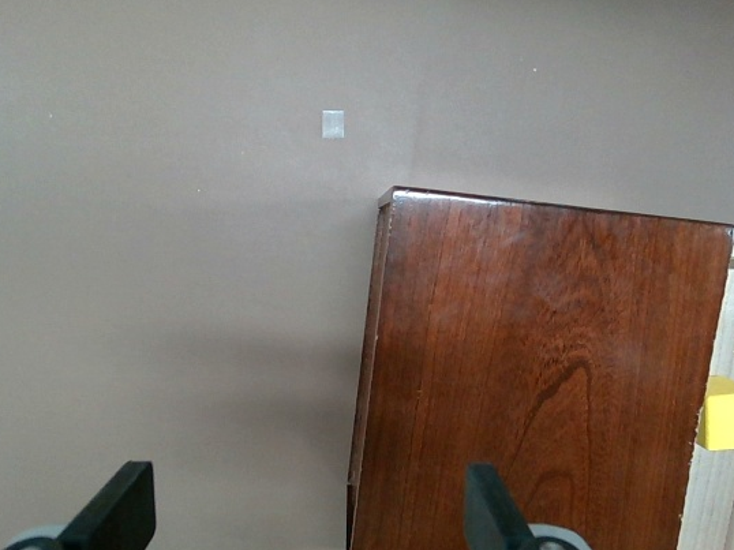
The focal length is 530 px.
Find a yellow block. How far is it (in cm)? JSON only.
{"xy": [731, 418], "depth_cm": 44.6}
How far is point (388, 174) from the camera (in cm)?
59.1
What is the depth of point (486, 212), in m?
0.387
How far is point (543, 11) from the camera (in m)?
0.571
